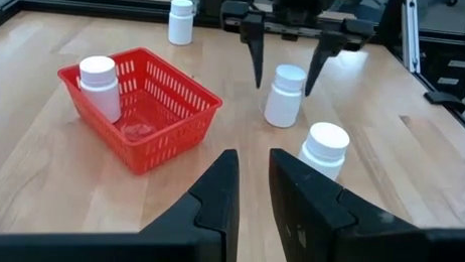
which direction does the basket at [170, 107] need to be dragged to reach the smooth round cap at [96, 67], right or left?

left

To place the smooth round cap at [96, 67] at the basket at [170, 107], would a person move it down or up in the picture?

down

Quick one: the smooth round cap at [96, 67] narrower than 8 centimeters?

yes

